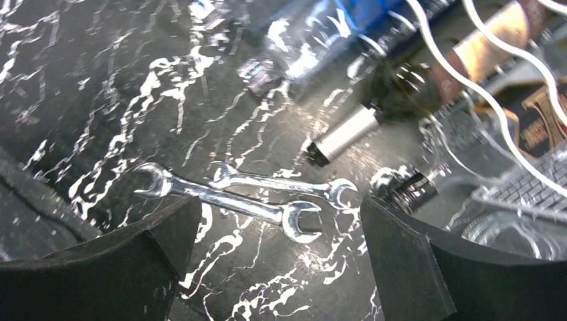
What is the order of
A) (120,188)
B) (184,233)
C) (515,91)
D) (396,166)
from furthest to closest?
(120,188), (396,166), (515,91), (184,233)

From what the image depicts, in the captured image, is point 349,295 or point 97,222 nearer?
point 349,295

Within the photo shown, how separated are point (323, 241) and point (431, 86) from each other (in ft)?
0.630

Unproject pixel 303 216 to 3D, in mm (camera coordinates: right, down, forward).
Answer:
(21, 59, 325)

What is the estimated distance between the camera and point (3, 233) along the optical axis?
14.34 inches

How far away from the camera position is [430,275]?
3.14 inches

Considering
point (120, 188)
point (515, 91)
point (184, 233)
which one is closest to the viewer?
point (184, 233)

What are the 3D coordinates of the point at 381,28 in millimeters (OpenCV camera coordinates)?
(108, -149, 318)

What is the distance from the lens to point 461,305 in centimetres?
6.6

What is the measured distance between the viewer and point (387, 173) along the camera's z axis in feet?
1.055

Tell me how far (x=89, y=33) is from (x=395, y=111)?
36.6cm

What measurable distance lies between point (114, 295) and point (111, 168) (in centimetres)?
32.2

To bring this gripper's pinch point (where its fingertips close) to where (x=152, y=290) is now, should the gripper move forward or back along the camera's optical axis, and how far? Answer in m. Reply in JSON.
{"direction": "back", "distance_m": 0.055}

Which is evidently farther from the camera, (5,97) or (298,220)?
(5,97)

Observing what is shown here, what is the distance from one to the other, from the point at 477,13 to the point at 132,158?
36.8 centimetres

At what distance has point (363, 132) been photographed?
10.78 inches

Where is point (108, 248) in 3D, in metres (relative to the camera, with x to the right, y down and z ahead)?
(-0.049, 0.024, 0.080)

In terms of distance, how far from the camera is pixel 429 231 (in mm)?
93

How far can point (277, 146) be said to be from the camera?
332 mm

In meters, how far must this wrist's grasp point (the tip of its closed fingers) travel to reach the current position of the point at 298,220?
0.182

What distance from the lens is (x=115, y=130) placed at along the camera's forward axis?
347 mm

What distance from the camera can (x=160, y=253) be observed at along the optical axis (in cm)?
10.1

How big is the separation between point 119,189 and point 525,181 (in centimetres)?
45.6

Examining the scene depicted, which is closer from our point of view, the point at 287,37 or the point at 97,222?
the point at 287,37

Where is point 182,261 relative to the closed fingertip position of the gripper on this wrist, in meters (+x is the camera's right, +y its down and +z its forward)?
(-0.041, 0.023, -0.026)

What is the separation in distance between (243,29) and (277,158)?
155 mm

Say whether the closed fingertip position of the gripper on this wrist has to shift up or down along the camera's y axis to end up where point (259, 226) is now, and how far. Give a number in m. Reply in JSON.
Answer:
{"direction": "down", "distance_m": 0.053}
